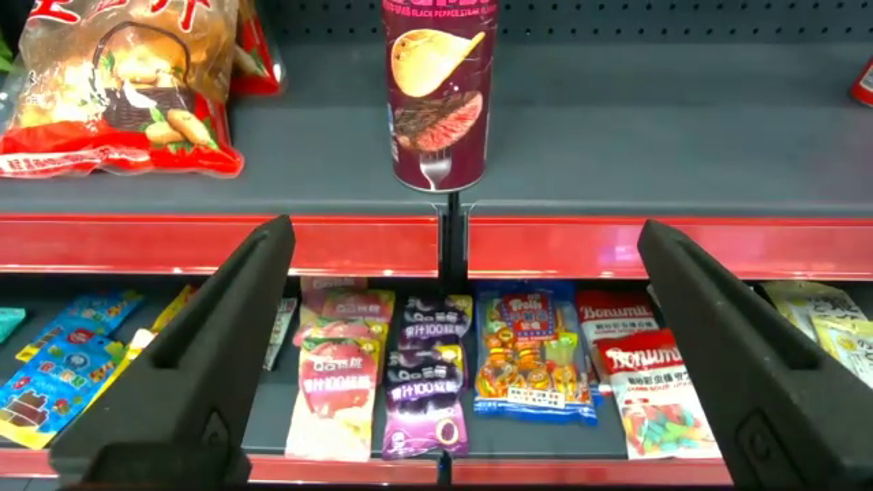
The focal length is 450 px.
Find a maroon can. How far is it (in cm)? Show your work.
Position in the image: (437, 96)
Opposite edges: (388, 96), (489, 96)
Apparent span = 489 - 388 = 101 px
Real span ≈ 6.0 cm
Depth = focal length * real span / apparent span = 450 * 6.0 / 101 = 26.7 cm
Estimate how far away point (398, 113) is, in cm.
27.2
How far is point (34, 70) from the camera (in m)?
0.321
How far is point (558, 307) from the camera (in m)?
0.708
